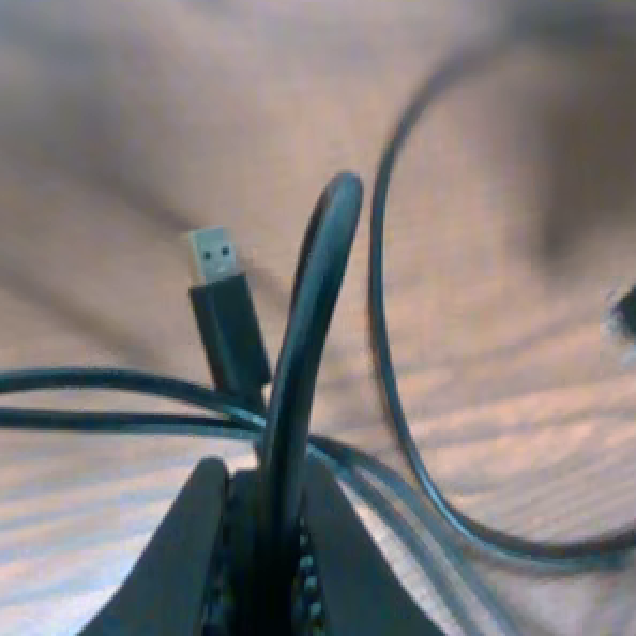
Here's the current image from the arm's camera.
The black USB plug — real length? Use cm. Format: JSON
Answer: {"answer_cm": 7.3}
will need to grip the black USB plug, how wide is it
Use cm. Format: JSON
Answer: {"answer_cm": 2.3}
